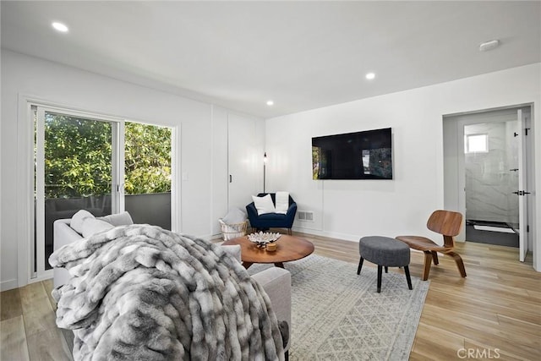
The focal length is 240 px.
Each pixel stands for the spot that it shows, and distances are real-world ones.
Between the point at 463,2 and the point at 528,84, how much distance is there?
2004mm

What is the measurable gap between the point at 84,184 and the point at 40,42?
1640 millimetres

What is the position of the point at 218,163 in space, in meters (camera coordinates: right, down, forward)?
(-1.02, -0.33, 4.62)

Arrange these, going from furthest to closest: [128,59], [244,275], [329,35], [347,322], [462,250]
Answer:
[462,250]
[128,59]
[329,35]
[347,322]
[244,275]

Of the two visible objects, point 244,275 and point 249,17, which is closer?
point 244,275

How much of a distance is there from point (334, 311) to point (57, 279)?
2.53m

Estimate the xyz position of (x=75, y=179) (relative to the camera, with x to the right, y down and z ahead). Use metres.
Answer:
(-2.53, -0.01, 3.07)

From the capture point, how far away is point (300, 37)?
2340mm

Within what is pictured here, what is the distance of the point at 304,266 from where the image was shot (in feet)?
10.2

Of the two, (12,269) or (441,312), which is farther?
(12,269)

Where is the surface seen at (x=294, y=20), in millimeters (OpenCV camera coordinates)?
(213, -1412, 2086)

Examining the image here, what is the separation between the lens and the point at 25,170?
8.67 feet

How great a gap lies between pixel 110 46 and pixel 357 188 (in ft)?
13.3

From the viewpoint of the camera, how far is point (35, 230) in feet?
9.11

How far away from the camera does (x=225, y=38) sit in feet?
7.68

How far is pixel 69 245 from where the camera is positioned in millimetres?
1186

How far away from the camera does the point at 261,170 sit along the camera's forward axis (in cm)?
555

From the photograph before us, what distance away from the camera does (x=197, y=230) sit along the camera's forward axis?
4.24 metres

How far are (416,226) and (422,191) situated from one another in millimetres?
550

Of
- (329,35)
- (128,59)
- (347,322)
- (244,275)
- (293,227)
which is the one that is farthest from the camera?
(293,227)

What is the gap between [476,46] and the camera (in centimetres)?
251

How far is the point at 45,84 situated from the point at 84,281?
3076mm

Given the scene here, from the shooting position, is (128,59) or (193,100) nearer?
(128,59)
